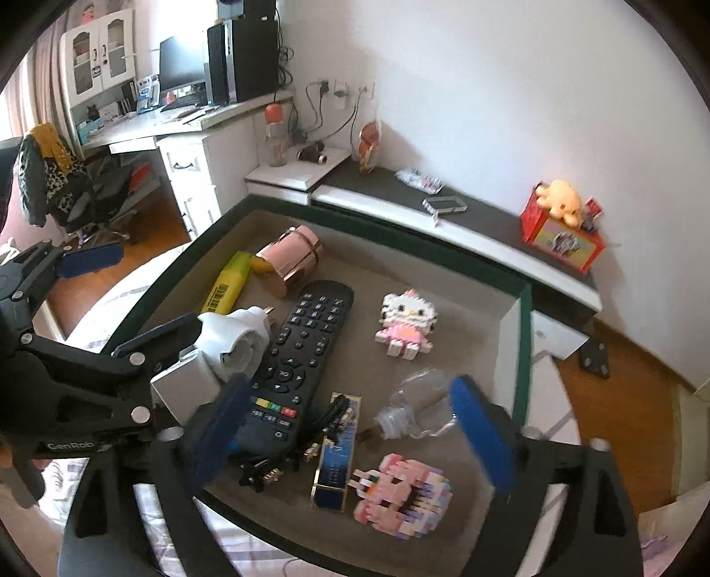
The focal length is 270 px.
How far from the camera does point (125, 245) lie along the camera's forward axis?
1.285 metres

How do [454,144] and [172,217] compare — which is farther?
[172,217]

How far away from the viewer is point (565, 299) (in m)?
0.815

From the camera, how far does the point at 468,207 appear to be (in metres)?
0.930

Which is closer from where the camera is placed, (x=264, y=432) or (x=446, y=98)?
(x=264, y=432)

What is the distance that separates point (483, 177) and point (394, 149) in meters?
0.383

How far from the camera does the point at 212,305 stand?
210 mm

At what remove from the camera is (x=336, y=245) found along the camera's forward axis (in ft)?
0.815

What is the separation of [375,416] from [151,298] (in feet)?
0.616

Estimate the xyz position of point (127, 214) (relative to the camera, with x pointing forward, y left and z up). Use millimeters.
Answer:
(1385, 1568, 634)

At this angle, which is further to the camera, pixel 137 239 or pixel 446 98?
pixel 137 239

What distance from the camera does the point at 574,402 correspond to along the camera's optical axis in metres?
0.846

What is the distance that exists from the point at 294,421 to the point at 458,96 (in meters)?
1.086

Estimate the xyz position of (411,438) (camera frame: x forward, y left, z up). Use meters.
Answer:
(0.168, -0.042, -0.091)

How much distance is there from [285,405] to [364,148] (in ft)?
3.407

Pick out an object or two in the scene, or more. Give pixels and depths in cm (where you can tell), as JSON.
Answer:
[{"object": "dark green box", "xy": [525, 346], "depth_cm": 16.5}, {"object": "blue card", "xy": [335, 457], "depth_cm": 14.6}, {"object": "clear glass bottle", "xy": [412, 408]}, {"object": "black remote", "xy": [306, 341], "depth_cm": 18.6}, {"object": "pink block toy", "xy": [404, 493], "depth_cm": 12.5}]

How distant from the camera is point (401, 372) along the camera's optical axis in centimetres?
19.7

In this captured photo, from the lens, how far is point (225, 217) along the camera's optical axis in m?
0.223
